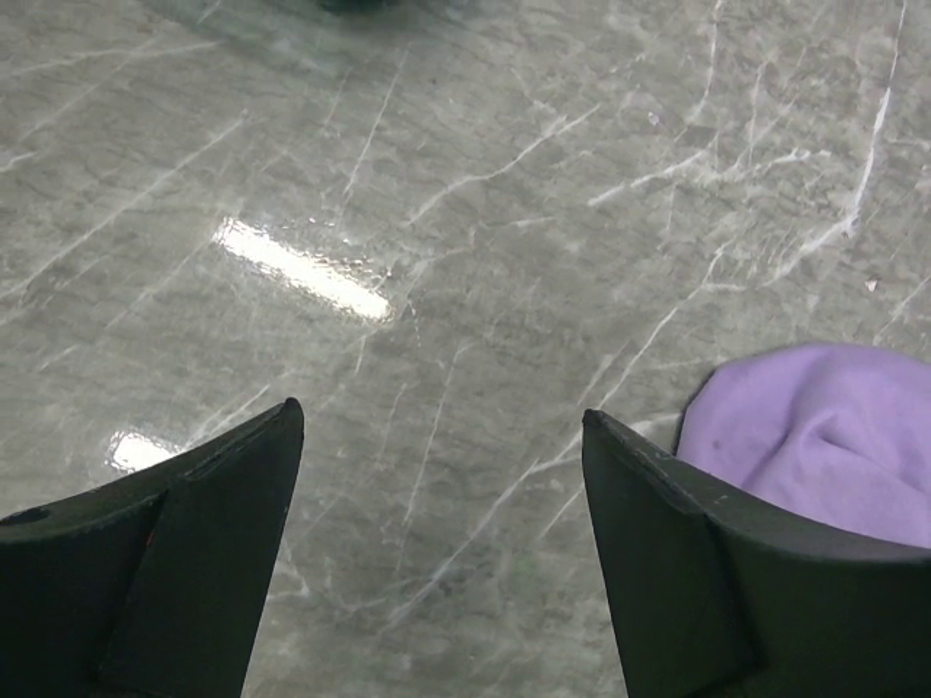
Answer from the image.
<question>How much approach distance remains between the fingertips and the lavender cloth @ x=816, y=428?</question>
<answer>~87 millimeters</answer>
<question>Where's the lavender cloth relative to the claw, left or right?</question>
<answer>right</answer>
